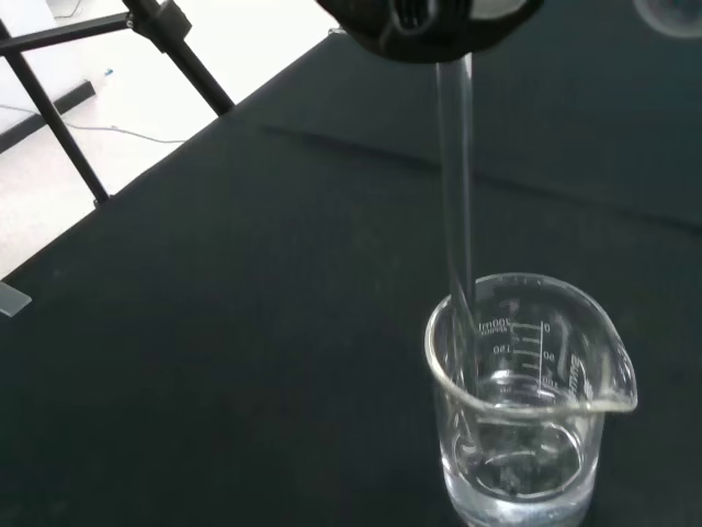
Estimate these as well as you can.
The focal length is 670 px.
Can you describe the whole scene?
A clear glass beaker with white markings stands on a black surface, with a transparent rod reaching into it from a dark gripper above. Past the edge of the surface at the upper left are black metal bars, a pale floor and a thin cable. Part of another clear, round object shows in the top right corner.

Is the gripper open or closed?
It looks closed around a clear rod.

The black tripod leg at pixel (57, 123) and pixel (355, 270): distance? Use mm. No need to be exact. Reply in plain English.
Around 690 millimeters.

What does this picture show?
A dark gripper holds a clear rod that reaches down into a glass beaker on a black surface.

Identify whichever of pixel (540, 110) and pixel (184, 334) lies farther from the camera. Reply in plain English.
Pixel (540, 110), it's more distant.

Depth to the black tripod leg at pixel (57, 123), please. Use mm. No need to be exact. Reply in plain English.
Roughly 940 millimeters from the viewpoint.

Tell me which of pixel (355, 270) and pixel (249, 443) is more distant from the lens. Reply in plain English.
Pixel (355, 270), I'd say.

